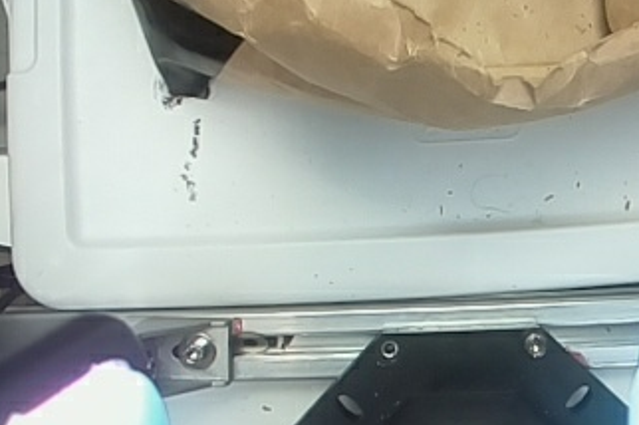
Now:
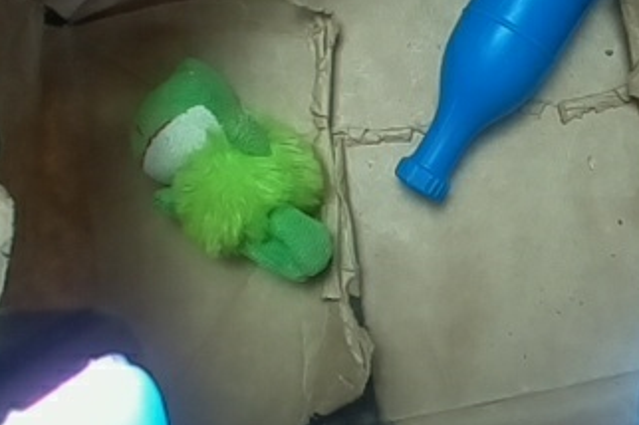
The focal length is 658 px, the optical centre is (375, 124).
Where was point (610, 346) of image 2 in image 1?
[547, 41]
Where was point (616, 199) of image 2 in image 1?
out of view
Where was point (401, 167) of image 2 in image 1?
out of view
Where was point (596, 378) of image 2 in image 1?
[534, 61]
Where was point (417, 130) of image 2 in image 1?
out of view
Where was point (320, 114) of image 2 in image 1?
out of view
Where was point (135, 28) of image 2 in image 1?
out of view
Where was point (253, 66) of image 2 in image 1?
out of view
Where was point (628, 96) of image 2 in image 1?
out of view
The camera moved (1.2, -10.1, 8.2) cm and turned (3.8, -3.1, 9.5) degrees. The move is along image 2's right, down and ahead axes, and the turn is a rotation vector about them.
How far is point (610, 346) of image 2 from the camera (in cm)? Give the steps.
Same point in image 1: (547, 41)
Lens distortion: small
Corrected for the turn = (547, 41) rotated by (-3.8, 3.1, -9.5) degrees = (571, 54)
Parallax in y = 54 - 346 = -292 px
Pixels from centre = 54 - 124 = -70 px
Depth = (focal length · move down - pixels from centre · move ahead) / parallax = (658 · (-10.1) - (-70) · 8.2) / (-292) = (-6645.8 - (-574)) / (-292) = -6071.8 / (-292) = 20.8 cm
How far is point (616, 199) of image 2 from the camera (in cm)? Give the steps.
Same point in image 1: out of view, so can't triangulate
Depth by eye ≈ 20.9 cm
